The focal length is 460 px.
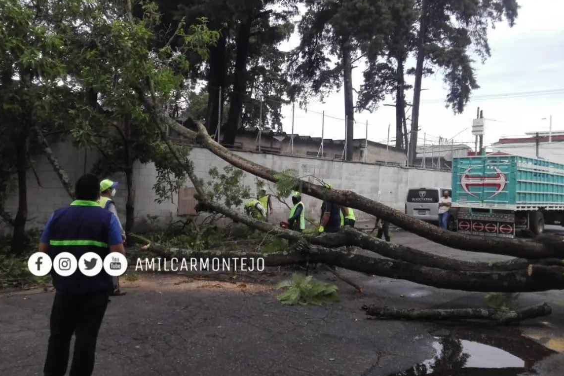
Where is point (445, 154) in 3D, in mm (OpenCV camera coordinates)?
(9511, -1941, 26744)

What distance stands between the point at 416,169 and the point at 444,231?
17.2m

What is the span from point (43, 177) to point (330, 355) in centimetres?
821

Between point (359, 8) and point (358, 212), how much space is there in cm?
807

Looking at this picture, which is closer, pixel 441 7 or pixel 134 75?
pixel 134 75

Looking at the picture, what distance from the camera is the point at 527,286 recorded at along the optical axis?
5.29 m

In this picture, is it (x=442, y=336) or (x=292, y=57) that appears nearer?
(x=442, y=336)

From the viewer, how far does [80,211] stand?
327cm

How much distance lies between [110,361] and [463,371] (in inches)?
124

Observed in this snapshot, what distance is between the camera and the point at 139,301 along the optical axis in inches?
240

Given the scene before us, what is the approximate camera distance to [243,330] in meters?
5.05

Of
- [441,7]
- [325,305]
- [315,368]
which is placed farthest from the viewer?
[441,7]

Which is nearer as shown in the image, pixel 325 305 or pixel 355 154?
pixel 325 305

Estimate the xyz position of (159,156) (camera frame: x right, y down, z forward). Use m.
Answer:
(-2.65, -0.68, 9.85)

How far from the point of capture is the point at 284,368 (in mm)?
4038

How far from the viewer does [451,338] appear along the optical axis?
4.98 m

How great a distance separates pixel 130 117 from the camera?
9.14m

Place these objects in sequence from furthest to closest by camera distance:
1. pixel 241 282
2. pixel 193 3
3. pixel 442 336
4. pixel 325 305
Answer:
pixel 193 3, pixel 241 282, pixel 325 305, pixel 442 336

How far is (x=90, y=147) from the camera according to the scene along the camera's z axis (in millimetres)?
8622

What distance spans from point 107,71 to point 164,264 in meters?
3.70

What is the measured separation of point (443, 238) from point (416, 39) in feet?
74.7

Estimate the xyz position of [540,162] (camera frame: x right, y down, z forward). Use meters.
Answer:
(8.10, -0.80, 14.45)

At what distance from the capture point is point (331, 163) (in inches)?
698
